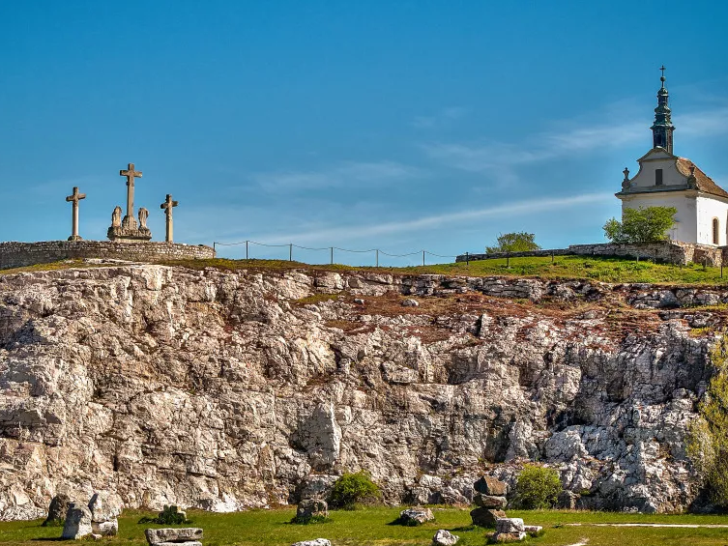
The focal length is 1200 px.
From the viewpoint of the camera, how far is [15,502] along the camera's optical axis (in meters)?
53.8

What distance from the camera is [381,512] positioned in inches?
2084

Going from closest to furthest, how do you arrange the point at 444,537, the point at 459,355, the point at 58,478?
the point at 444,537
the point at 58,478
the point at 459,355

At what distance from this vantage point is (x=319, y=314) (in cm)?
6949

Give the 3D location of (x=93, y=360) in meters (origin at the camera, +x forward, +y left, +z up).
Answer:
(61.91, 14.03, -4.56)

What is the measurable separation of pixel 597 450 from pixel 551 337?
910cm

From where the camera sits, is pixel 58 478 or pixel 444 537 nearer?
pixel 444 537

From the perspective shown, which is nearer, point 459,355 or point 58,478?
point 58,478

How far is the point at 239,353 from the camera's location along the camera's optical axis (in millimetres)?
64756

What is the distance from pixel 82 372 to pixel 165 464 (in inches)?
261

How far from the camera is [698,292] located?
73036 mm

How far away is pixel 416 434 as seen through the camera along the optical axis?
206 ft

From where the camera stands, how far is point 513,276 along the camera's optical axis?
254 ft

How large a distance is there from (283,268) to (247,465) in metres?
16.7

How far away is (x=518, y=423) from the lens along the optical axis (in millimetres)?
63119

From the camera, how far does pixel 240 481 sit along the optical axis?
194 feet

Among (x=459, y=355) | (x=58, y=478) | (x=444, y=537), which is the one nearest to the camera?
(x=444, y=537)

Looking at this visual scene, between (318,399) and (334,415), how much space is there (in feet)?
4.21

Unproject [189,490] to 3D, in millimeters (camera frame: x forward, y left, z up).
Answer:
(58148, 8441, -10549)

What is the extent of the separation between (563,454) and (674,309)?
15.2 meters

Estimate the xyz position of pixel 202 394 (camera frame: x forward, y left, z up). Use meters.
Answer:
(62.23, 8.39, -6.33)

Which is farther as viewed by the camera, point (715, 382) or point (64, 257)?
point (64, 257)

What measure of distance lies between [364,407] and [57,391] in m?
15.9
